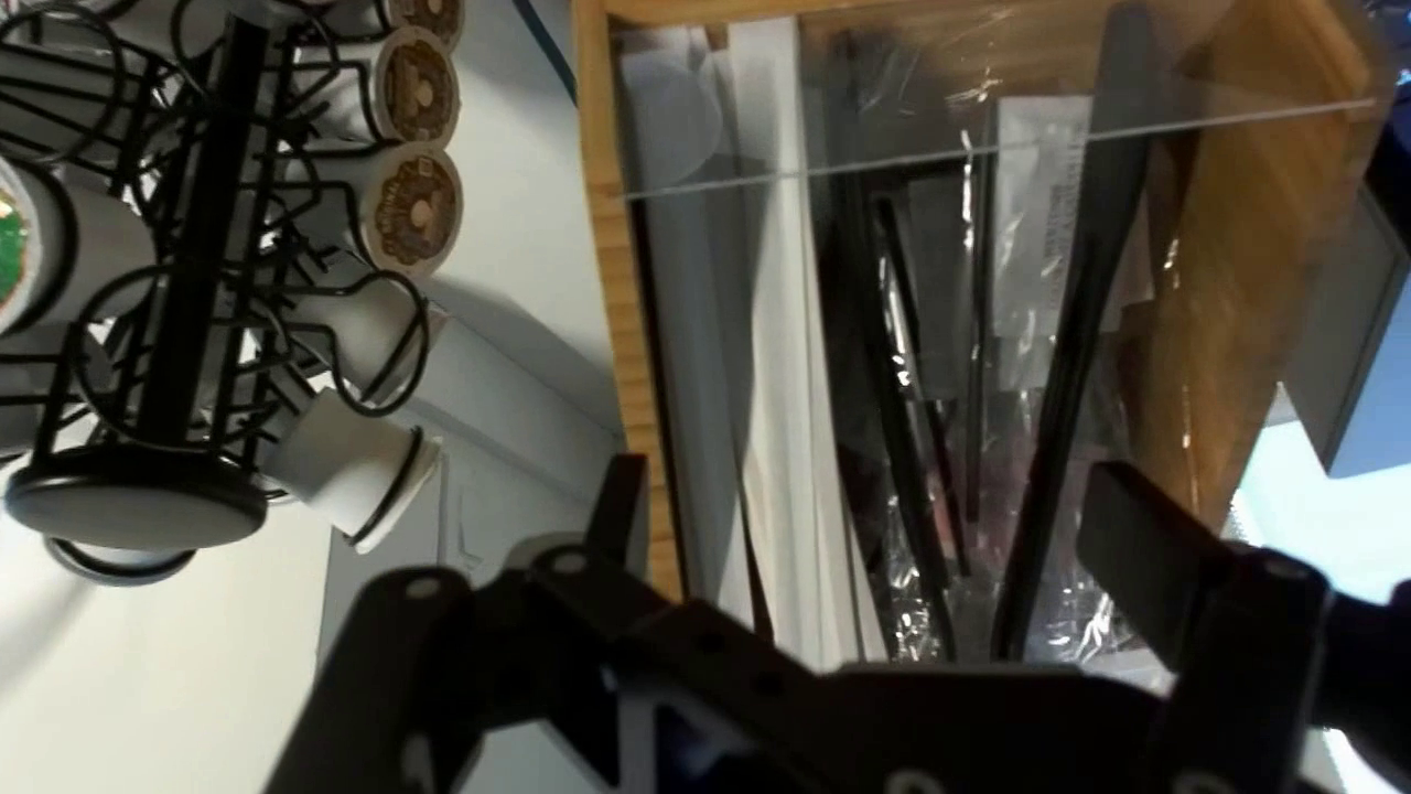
Across, is the white cup at pixel 335,461 bigger than 3 centimeters?
=> Yes.
Which is farther from the spot the photo was taken from, the wooden organizer at pixel 1266,174 or the white cup at pixel 335,461?
=> The white cup.
